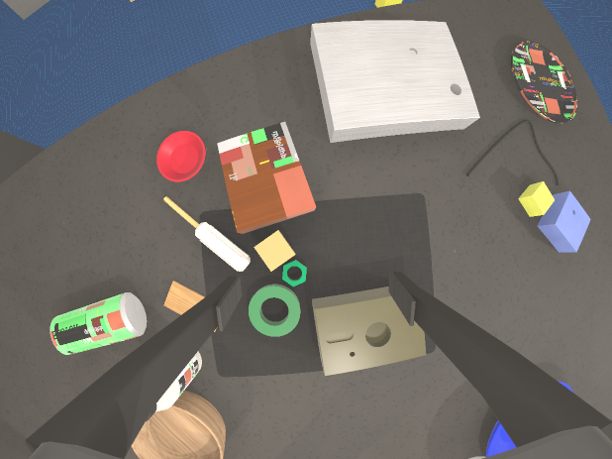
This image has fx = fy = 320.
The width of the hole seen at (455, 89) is 1.6 cm.
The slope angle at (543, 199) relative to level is 1°.
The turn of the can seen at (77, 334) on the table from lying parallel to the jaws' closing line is 18°.
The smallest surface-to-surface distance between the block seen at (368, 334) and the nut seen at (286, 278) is 2.3 cm.
